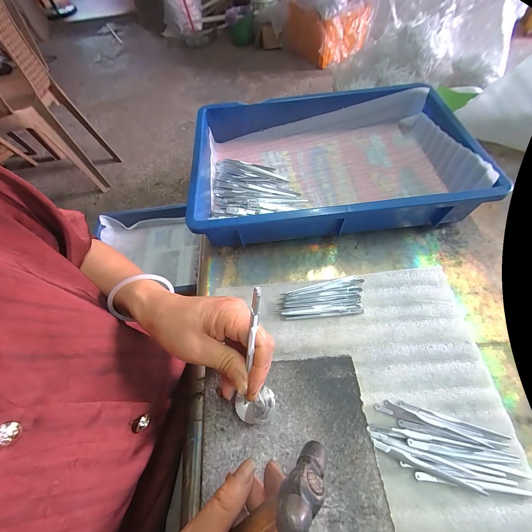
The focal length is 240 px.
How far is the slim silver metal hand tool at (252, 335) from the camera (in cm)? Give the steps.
Edge pixels: (257, 286), (249, 371)
Actual span parallel to the image plane ≈ 6.8 cm
Apparent span = √((257 − 249)² + (371 − 286)²) = 85 px
Distance from the camera = focal length × actual span ÷ apparent span = 240 × 6.8 ÷ 85 = 19.2 cm
